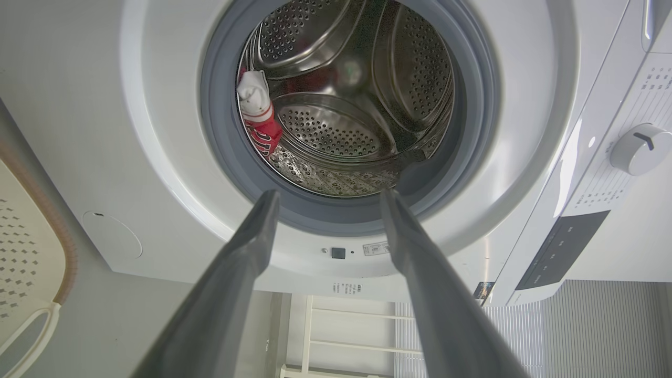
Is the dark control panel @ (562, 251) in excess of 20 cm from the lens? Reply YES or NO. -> YES
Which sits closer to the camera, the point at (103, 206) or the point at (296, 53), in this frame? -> the point at (103, 206)
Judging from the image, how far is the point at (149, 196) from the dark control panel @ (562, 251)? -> roughly 62.5 cm
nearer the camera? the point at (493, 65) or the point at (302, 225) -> the point at (493, 65)
